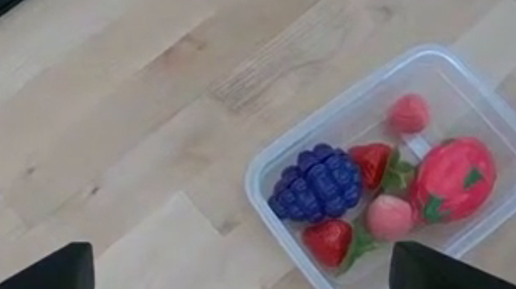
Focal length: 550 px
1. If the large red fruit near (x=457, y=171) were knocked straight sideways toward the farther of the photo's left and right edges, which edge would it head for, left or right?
left
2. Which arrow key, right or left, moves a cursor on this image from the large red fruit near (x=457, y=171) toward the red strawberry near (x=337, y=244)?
left
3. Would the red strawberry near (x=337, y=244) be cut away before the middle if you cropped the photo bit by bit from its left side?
no
